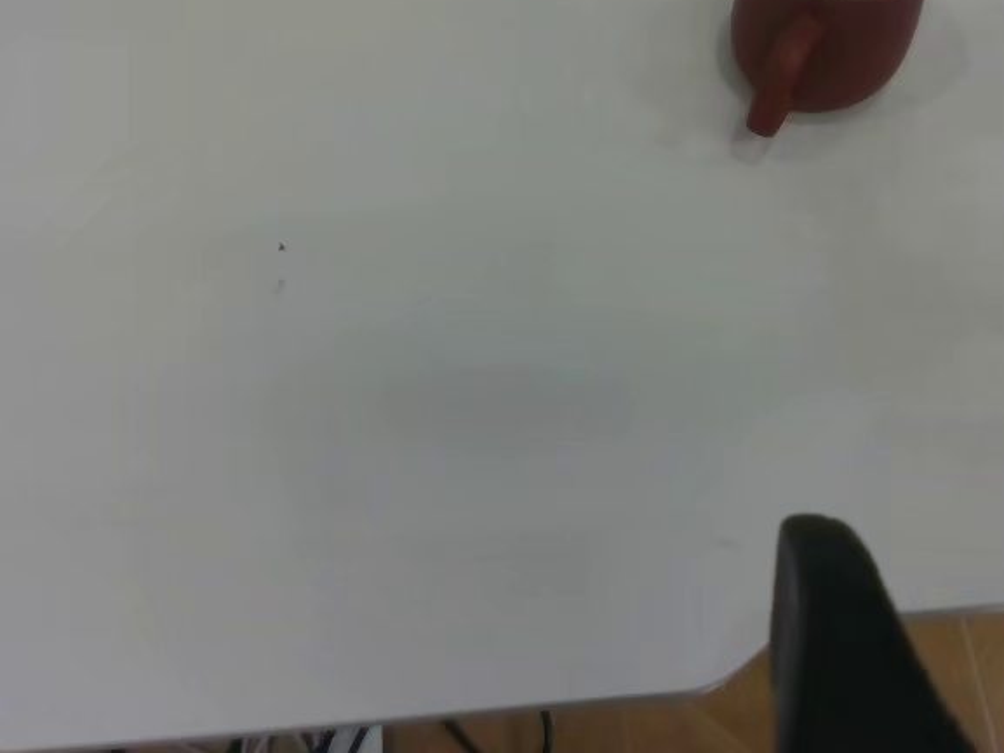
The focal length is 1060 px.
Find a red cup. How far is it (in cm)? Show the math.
Position in the image: (836, 23)
Endpoints: (731, 27), (916, 27)
Apparent size = 916 - 731 = 185 px
True size ≈ 9.3 cm
Distance from the camera = focal length × true size / apparent size = 1060 × 9.3 / 185 = 53.3 cm
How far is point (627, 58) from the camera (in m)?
0.604
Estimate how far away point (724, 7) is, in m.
0.619
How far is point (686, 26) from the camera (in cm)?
61.3
